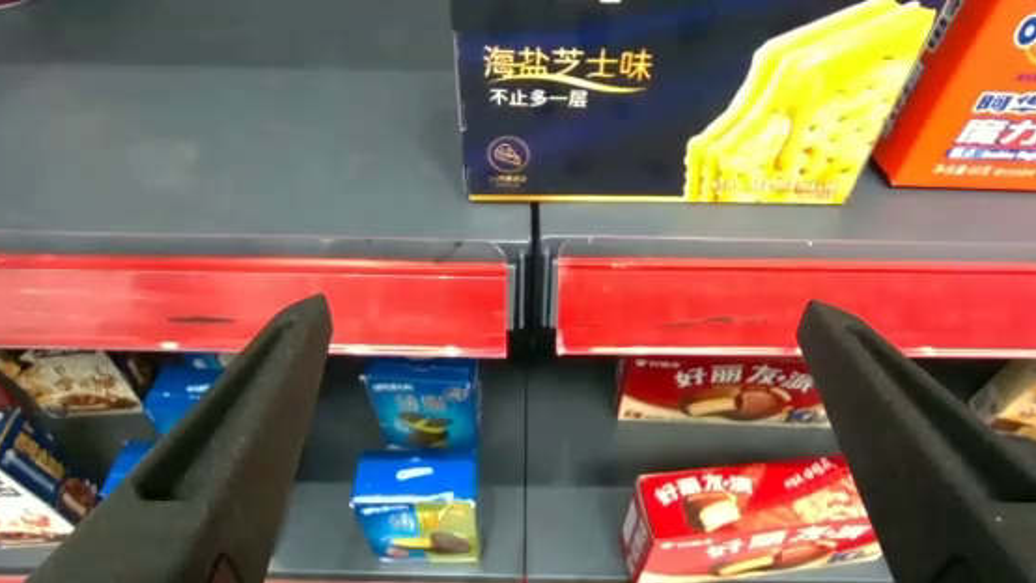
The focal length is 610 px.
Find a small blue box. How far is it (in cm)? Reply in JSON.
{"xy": [422, 391], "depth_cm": 54.4}
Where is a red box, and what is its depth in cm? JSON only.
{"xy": [738, 522], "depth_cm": 47.0}
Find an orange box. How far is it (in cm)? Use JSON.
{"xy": [1010, 118], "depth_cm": 23.5}
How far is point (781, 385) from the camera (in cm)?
60.0
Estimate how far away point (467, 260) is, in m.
0.242
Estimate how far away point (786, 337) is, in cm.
25.0
